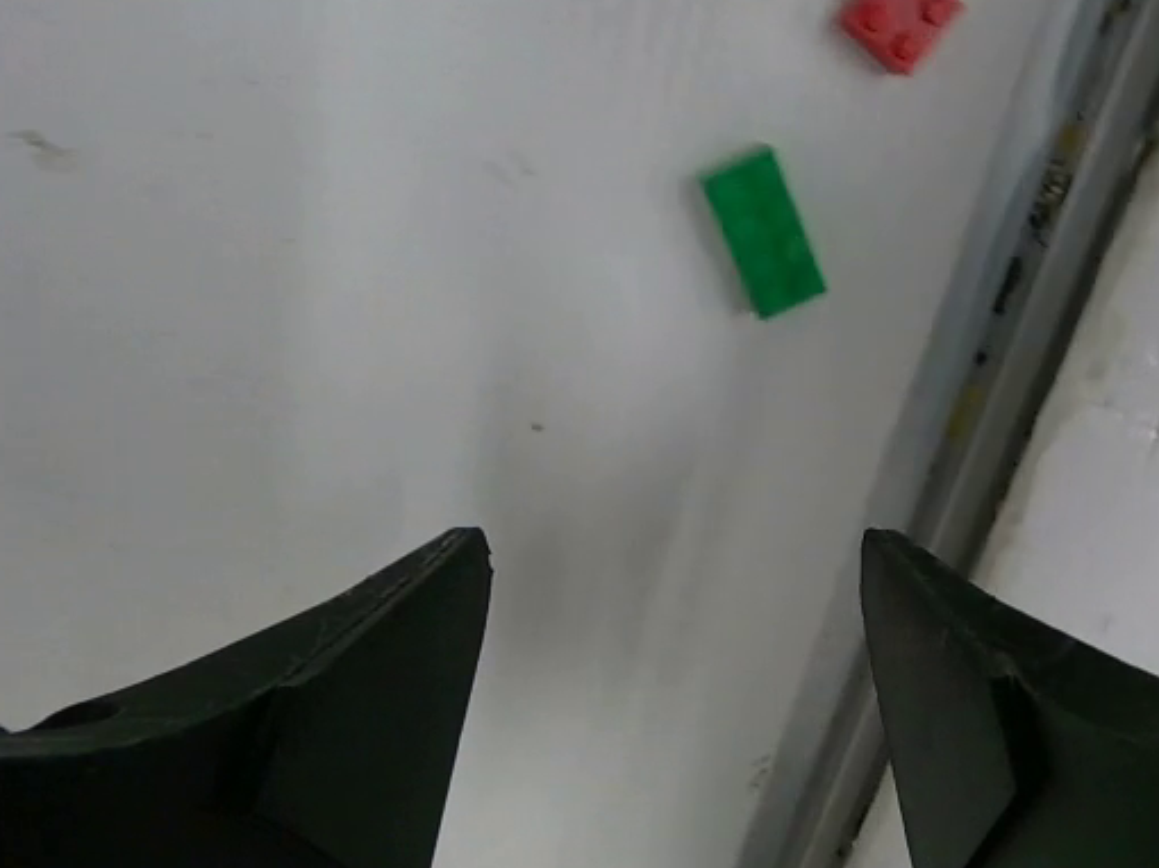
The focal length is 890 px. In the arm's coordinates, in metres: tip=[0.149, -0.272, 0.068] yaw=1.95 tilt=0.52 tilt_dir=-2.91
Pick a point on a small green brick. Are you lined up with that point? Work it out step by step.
Small green brick: pixel (748, 194)
Spot straight below the gripper: (655, 430)
Offset right in the picture: about 0.020 m
Offset up in the picture: about 0.052 m
Picture right, in the arm's axes = (cos(yaw), sin(yaw)) = (cos(1.95), sin(1.95)) = (-0.370, 0.929)
Picture up, in the arm's axes = (-sin(yaw), cos(yaw)) = (-0.929, -0.370)
Move = offset right * picture right + offset up * picture up = 0.020 * (-0.370, 0.929) + 0.052 * (-0.929, -0.370) = (-0.056, -0.001) m
Goal = tip + move = (0.149, -0.272) + (-0.056, -0.001) = (0.093, -0.273) m
Length of the move = sqrt((-0.056)^2 + (-0.001)^2) = 0.056 m
Lined up (within 0.02 m)? 0.056 >= 0.02, so no
